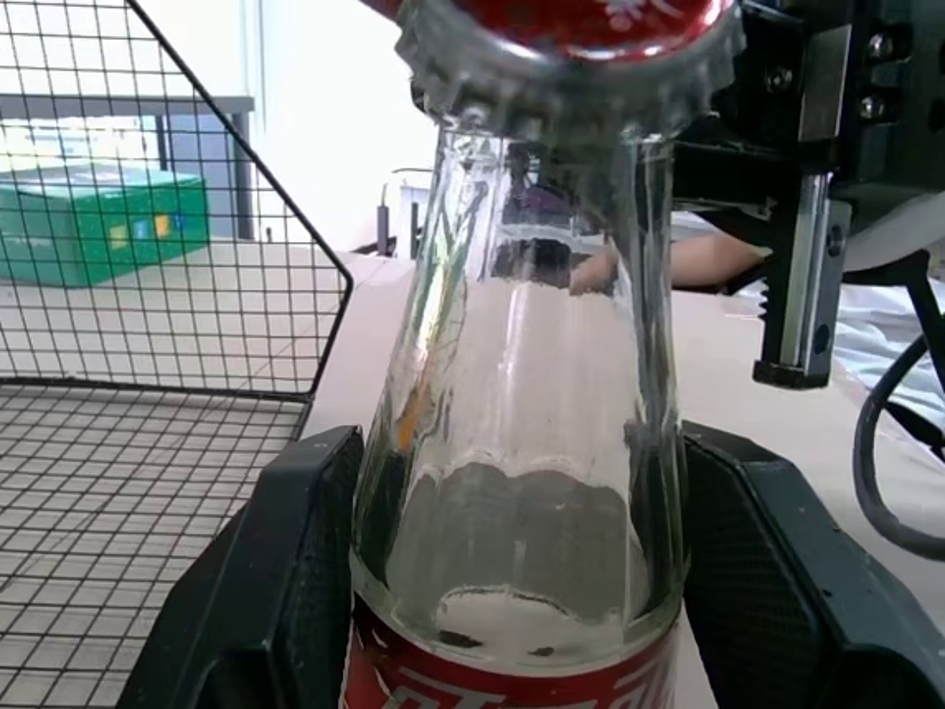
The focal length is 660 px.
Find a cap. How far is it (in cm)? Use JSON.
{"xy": [536, 70], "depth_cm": 6.2}
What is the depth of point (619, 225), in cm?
7.3
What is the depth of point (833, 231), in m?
0.129
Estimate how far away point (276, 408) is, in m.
0.330
